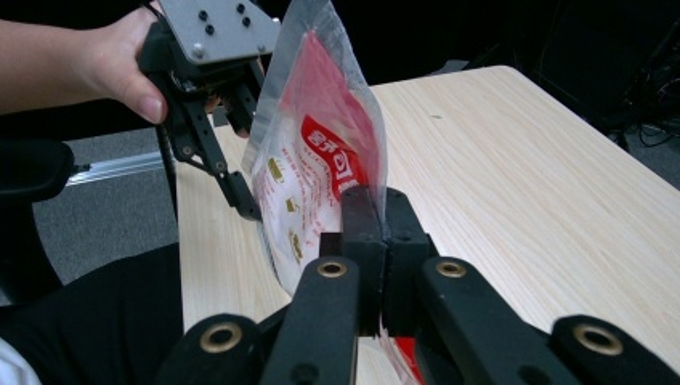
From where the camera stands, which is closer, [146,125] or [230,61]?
[230,61]

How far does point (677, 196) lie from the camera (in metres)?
0.430

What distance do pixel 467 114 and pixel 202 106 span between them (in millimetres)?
426

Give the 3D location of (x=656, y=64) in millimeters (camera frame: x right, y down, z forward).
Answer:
(1215, -487, 1328)

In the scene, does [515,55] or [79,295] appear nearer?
[79,295]

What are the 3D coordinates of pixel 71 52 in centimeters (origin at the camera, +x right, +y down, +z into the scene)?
(-19.0, -9.9, 24.5)

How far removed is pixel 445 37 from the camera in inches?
58.06

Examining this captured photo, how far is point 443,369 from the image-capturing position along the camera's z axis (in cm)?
6.7

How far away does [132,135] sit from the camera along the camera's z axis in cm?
138.2

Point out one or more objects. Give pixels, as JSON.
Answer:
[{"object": "bag", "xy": [321, 161]}]

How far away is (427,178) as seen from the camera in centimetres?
44.1

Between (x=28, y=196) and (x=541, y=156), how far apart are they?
1.968ft

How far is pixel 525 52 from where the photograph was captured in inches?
54.13

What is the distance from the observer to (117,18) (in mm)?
959

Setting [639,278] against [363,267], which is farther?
[639,278]

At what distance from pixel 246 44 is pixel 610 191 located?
46.6 centimetres

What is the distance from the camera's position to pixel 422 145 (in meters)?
0.485

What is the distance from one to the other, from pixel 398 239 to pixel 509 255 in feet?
1.106
